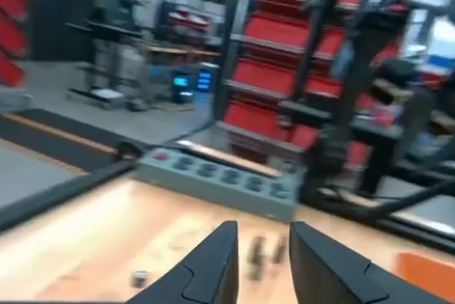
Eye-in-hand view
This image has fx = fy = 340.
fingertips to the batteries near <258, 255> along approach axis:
33.8 centimetres.
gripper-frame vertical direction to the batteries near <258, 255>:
Down.
